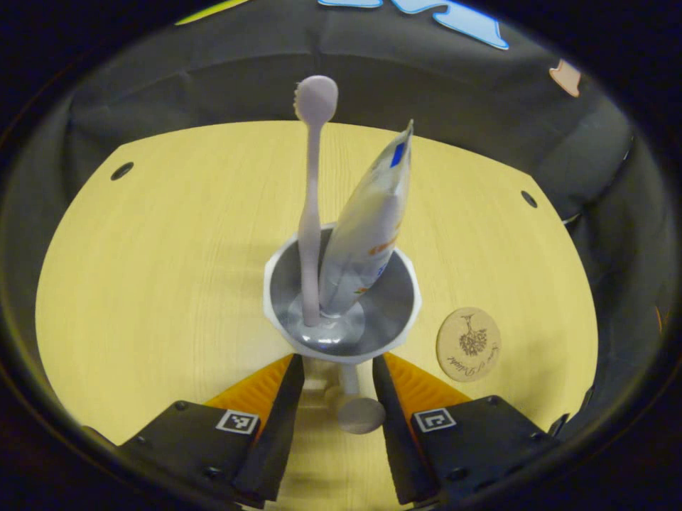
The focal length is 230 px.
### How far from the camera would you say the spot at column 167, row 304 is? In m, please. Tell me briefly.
The depth is 0.180 meters.

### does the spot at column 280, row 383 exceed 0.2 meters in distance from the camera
Nope.

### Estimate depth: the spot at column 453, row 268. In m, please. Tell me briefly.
0.236 meters or so.

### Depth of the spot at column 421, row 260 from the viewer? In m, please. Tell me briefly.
The depth is 0.234 meters.

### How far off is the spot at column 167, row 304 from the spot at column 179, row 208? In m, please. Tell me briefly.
It's about 0.144 meters.

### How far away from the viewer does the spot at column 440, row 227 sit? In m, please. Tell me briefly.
I'd estimate 0.258 meters.

